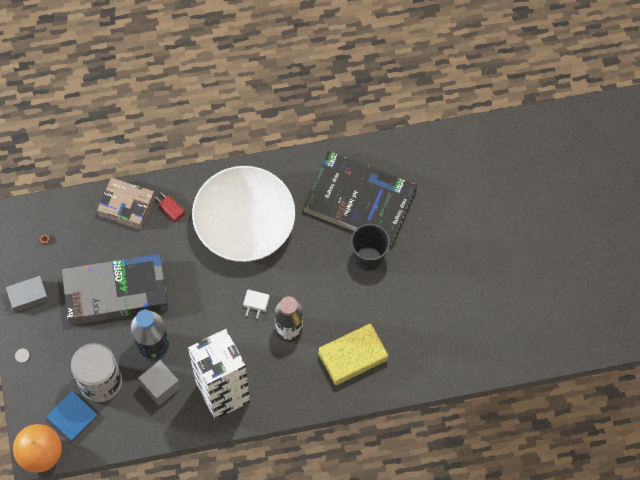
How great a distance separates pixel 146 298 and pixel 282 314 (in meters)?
0.256

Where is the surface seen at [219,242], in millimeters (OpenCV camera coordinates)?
(-180, 4, 2705)

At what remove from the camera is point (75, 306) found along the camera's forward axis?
263.3 cm

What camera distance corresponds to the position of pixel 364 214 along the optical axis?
270.9 cm

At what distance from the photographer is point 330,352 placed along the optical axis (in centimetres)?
260.8

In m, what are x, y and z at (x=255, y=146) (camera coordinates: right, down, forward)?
(-0.162, -0.234, 3.790)

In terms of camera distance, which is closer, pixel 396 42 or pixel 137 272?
pixel 137 272

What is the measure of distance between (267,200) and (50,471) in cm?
61.3

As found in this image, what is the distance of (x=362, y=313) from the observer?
8.765ft

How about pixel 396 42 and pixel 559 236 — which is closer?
pixel 559 236

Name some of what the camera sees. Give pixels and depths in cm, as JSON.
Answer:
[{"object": "bottle", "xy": [289, 319], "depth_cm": 255.5}, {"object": "book", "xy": [358, 196], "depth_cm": 272.2}]

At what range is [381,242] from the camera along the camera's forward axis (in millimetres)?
2677

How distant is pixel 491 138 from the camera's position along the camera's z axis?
2800 mm

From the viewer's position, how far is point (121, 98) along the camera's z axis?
3835 mm

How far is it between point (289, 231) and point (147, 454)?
0.459 metres

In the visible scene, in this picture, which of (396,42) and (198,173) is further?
(396,42)

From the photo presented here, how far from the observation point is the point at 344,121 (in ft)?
12.528

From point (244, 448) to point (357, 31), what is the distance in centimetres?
113.5
